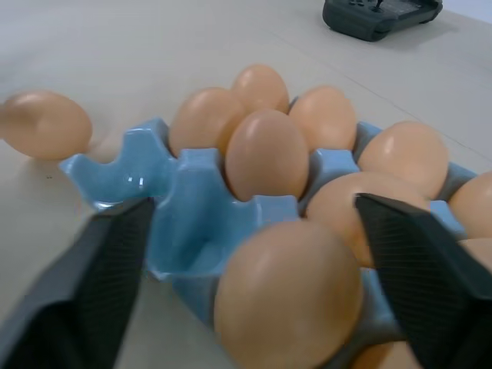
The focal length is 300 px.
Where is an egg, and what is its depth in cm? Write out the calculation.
Location: (289, 296)
Edge pixels: (217, 294), (362, 294)
Apparent span = 362 − 217 = 145 px
Physical span ≈ 4.4 cm
Distance from the camera = focal length × physical span / apparent span = 300 × 4.4 / 145 = 9.1 cm
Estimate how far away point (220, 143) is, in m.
0.167
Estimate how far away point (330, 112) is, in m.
0.186
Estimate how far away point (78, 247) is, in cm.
6.3
